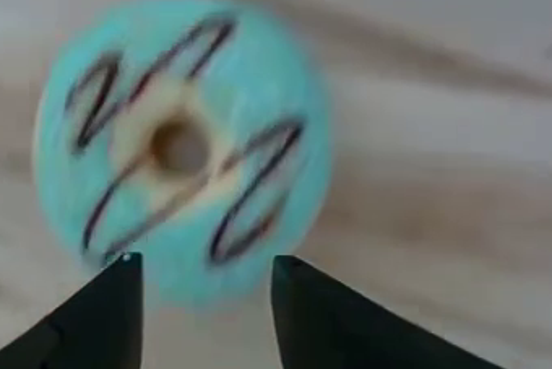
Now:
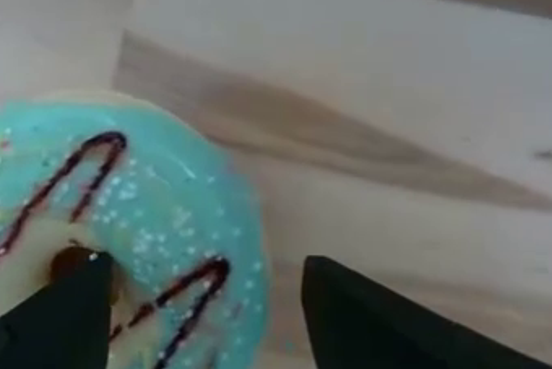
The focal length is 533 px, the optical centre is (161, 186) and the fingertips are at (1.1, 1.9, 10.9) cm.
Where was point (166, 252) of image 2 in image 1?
[258, 110]
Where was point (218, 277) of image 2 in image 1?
[292, 137]
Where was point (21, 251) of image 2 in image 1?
[143, 103]
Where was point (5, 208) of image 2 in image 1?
[136, 66]
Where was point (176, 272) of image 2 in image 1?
[263, 126]
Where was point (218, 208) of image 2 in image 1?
[299, 77]
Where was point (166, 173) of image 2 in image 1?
[264, 49]
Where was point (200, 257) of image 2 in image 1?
[283, 117]
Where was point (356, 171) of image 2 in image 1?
[398, 72]
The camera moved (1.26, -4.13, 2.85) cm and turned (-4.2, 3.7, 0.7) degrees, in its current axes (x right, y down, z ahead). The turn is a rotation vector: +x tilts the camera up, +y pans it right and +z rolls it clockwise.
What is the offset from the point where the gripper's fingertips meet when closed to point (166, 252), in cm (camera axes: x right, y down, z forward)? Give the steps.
Match in image 1: (258, 110)
Lens distortion: small
Corrected for the turn = (258, 110) rotated by (4.2, -3.7, -0.7) degrees = (223, 70)
Shift in y = 70 - 252 = -182 px
Pixels from centre = 70 - 186 = -116 px
Depth = (focal length * move down - pixels from centre * move ahead) / shift = (533 * (-4.13) - (-116) * 2.85) / (-182) = (-2201.29 - (-330.6)) / (-182) = -1870.69 / (-182) = 10.3 cm
Right of the camera = (x - centre x) * depth / focal length = (166 - 161) * 10.3 / 533 = 0.1 cm
Down from the camera = (y - centre y) * depth / focal length = (252 - 186) * 10.3 / 533 = 1.3 cm
Offset = (right, down, depth) - fingertips = (0.1, 1.3, 10.3) - (1.1, 1.9, 10.9) = (-1.0, -0.6, -0.6) cm
Is that point where the fingertips would close? yes
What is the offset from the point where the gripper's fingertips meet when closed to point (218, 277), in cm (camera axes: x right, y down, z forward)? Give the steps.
Match in image 1: (292, 137)
Lens distortion: small
Corrected for the turn = (292, 137) rotated by (4.2, -3.7, -0.7) degrees = (256, 97)
Shift in y = 97 - 277 = -180 px
Pixels from centre = 97 - 186 = -89 px
Depth = (focal length * move down - pixels from centre * move ahead) / shift = (533 * (-4.13) - (-89) * 2.85) / (-180) = (-2201.29 - (-253.65)) / (-180) = -1947.64 / (-180) = 10.8 cm
Right of the camera = (x - centre x) * depth / focal length = (218 - 161) * 10.8 / 533 = 1.2 cm
Down from the camera = (y - centre y) * depth / focal length = (277 - 186) * 10.8 / 533 = 1.8 cm
Offset = (right, down, depth) - fingertips = (1.2, 1.8, 10.8) - (1.1, 1.9, 10.9) = (0.1, -0.1, -0.1) cm
Is that point where the fingertips would close? yes
